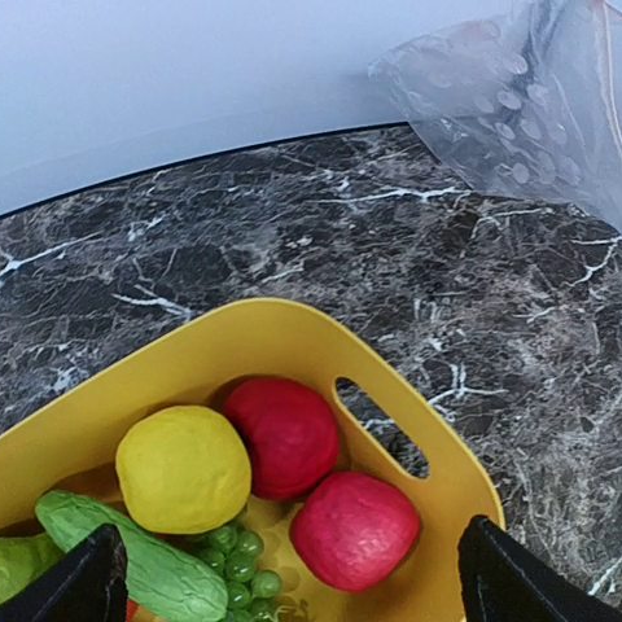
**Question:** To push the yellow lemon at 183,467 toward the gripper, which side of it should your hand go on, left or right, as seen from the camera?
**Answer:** left

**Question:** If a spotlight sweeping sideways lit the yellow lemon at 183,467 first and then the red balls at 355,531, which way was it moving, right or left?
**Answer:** right

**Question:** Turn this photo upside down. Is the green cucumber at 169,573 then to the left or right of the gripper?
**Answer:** right

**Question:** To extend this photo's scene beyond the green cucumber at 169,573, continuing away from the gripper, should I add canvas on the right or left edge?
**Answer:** left

